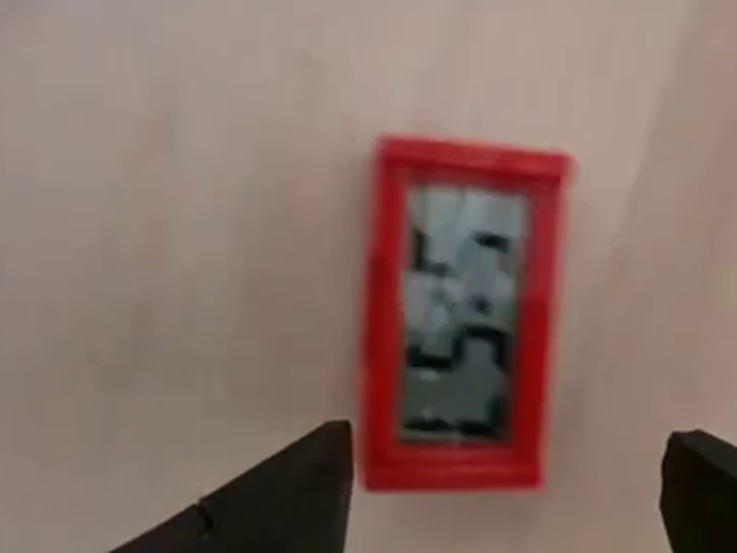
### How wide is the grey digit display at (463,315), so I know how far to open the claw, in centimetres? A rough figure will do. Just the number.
4

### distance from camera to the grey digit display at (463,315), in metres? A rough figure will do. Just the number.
0.12

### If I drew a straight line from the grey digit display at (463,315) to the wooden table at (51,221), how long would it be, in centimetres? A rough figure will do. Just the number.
7

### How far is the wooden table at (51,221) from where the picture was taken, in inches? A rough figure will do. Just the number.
4

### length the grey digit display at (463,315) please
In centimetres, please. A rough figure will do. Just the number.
7

